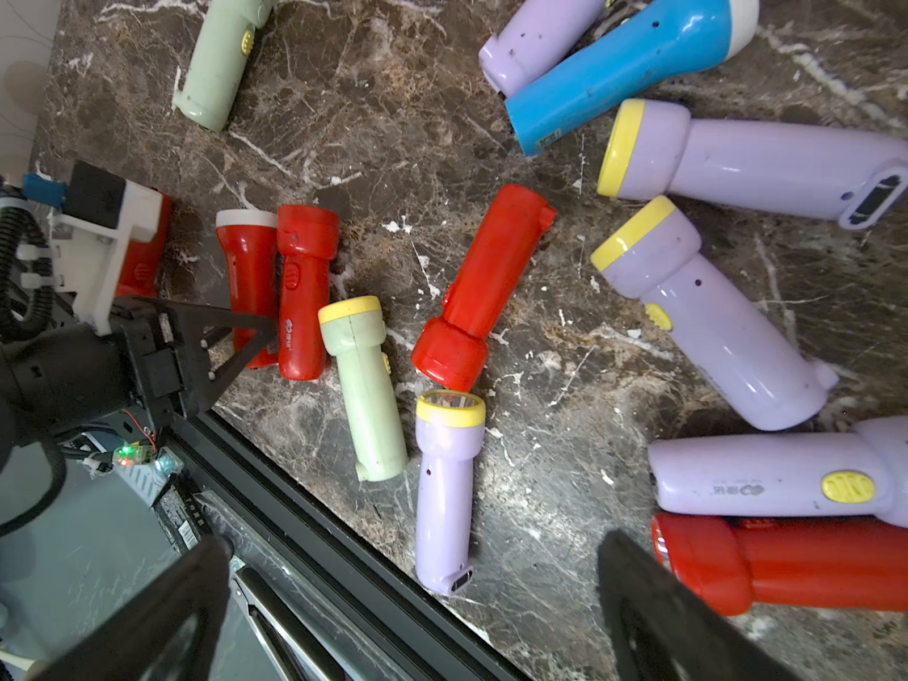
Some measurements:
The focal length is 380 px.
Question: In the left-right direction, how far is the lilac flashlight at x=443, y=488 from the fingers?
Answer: 0.7 in right

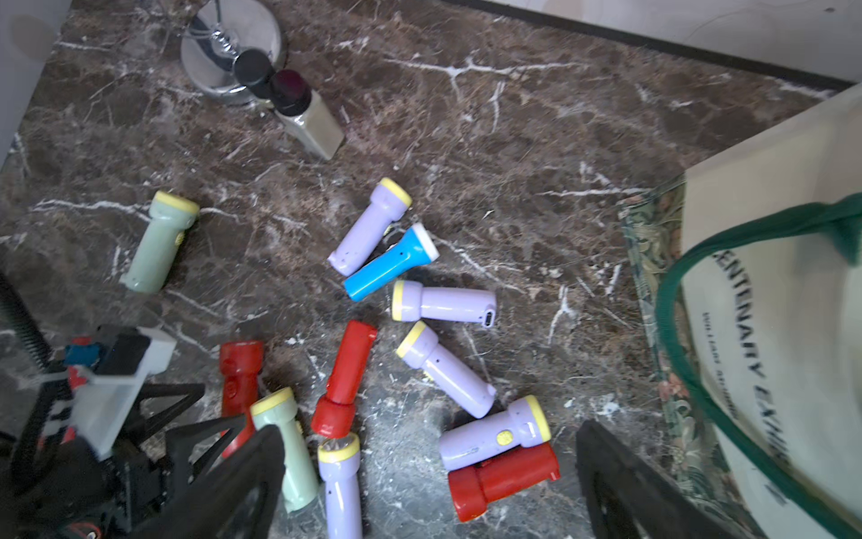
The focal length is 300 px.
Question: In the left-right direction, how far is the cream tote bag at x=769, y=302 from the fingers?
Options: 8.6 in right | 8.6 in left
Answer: 8.6 in right

